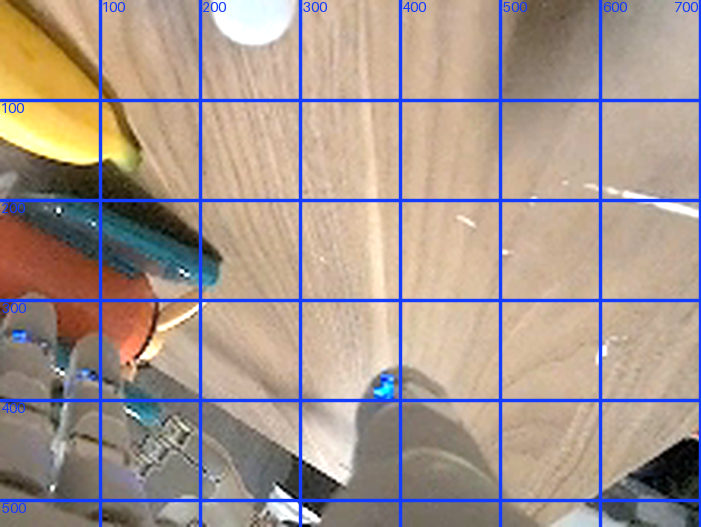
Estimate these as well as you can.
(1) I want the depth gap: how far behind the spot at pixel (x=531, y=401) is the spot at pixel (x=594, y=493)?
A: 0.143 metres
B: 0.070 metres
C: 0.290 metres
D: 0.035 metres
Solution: B
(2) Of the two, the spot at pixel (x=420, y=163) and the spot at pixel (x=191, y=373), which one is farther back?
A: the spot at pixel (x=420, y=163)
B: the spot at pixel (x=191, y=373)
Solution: B
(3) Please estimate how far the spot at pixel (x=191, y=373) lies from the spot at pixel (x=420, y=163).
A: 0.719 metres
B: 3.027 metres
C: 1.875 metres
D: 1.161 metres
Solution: A
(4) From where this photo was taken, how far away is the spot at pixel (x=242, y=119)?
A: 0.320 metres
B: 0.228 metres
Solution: B
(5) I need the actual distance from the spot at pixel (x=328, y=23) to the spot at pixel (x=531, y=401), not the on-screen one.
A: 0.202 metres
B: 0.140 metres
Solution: A
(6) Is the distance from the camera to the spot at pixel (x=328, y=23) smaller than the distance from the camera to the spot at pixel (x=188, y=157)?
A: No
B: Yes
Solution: B
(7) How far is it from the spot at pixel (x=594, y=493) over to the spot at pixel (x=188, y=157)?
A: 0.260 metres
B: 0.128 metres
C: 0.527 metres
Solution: A
